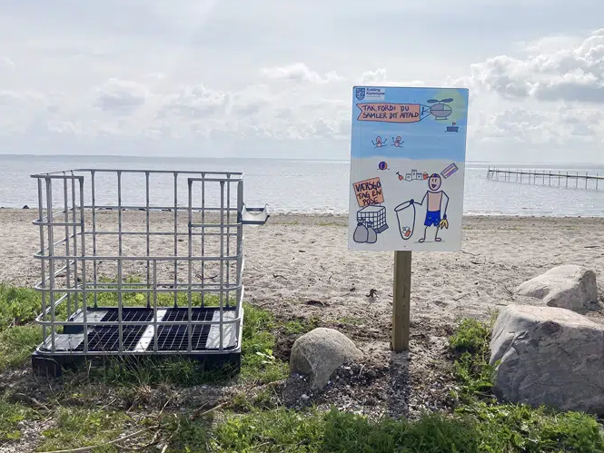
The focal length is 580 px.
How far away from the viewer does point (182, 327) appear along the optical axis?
5.74 m

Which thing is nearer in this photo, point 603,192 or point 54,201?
point 54,201

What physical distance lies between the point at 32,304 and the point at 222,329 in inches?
103

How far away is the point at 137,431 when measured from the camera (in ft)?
13.0

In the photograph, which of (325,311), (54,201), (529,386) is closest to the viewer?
(529,386)

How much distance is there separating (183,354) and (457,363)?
2.33 meters

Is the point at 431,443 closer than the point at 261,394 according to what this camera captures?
Yes

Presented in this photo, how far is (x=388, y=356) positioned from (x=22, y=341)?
333cm

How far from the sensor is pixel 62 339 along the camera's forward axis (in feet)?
17.1

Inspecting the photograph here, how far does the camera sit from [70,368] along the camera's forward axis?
15.5 feet

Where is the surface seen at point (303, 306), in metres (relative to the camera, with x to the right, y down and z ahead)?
(0.02, 0.96, 6.99)

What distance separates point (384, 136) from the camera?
507 cm

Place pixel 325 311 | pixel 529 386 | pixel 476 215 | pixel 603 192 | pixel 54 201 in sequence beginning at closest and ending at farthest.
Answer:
pixel 529 386, pixel 325 311, pixel 476 215, pixel 54 201, pixel 603 192

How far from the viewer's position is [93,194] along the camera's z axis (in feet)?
18.4

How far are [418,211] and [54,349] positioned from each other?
10.8ft

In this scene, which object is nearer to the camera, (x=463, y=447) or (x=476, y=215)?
(x=463, y=447)

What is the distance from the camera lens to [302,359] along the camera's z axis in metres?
4.83

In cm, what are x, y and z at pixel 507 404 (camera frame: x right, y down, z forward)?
(158, 137, 448)

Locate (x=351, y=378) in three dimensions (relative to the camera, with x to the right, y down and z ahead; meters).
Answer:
(0.41, 1.25, 4.79)

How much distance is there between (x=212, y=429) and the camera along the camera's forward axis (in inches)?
158

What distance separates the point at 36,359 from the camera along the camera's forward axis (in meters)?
4.71

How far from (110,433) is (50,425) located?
0.48 meters

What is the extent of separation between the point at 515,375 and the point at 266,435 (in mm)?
2035
